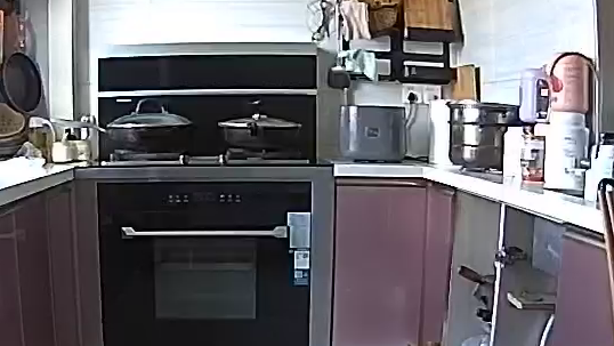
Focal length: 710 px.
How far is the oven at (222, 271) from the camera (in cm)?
253.0
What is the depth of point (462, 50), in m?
2.800
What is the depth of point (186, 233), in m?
2.464
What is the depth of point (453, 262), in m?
2.213
